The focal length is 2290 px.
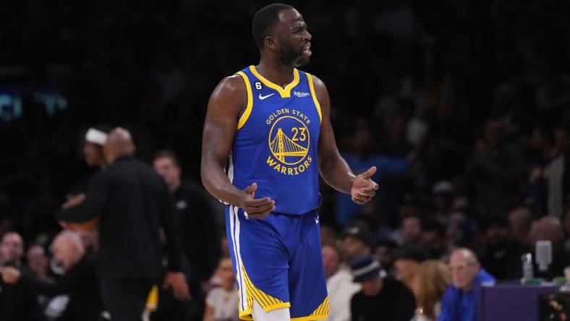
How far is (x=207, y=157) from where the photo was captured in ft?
33.0

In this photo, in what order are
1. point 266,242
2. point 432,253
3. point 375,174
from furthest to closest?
point 375,174 → point 432,253 → point 266,242

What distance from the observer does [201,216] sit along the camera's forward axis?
19.2 metres

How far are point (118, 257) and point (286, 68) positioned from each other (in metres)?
4.64

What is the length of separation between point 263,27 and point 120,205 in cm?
496

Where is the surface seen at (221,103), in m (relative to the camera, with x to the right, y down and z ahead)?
(-0.28, -0.25, 10.10)

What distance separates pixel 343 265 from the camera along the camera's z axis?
19953 mm

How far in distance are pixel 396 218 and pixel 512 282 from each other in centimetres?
923

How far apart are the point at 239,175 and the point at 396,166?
13.6m

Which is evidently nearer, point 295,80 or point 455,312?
point 295,80

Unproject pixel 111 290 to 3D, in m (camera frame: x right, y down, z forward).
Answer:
(-1.13, 0.85, 14.90)

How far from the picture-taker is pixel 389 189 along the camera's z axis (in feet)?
79.6

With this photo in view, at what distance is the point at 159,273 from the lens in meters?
15.4

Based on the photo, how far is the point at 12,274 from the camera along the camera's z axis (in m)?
19.4

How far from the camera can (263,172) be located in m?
10.1

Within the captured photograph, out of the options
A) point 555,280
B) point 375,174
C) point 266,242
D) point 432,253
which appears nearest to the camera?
point 266,242

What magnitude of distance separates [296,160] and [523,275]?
7.05 metres

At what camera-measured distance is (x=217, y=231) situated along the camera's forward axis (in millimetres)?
19078

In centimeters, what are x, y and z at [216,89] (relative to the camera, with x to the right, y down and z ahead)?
(-31, -32, 1021)

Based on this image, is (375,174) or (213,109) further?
(375,174)

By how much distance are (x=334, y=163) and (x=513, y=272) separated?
7748 millimetres

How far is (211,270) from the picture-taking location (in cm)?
1937

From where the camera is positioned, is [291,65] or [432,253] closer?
[291,65]
